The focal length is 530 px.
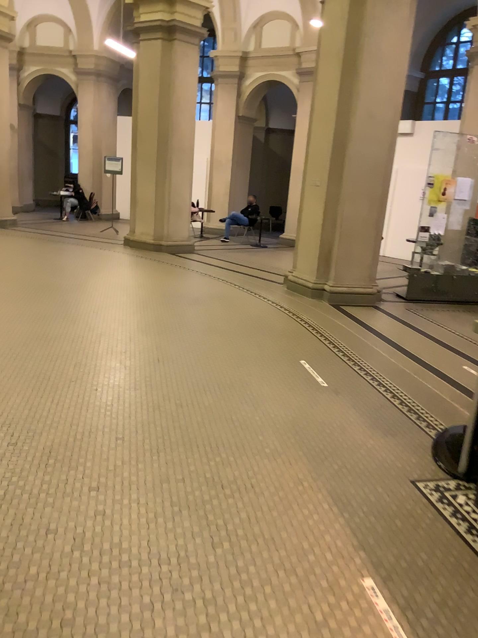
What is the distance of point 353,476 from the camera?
2.94 m

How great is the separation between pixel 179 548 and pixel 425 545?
112cm

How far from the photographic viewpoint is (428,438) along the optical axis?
3525 millimetres

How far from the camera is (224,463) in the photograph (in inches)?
117

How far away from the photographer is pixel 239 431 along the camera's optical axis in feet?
11.0

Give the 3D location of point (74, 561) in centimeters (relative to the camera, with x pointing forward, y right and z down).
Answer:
(214, -66, 100)

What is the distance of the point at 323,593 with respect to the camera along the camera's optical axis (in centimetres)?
208

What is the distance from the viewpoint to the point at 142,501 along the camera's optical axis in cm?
256

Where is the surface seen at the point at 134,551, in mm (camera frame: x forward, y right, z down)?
(2225, -434, 1000)

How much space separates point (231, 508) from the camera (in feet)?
8.42

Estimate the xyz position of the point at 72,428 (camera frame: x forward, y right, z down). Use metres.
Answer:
(3.19, -1.00, 0.70)

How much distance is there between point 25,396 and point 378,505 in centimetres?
236

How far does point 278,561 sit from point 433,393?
248 cm

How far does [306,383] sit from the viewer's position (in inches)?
167

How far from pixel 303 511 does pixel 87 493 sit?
106 cm

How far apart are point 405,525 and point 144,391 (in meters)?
2.00

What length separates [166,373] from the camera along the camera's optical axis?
164 inches
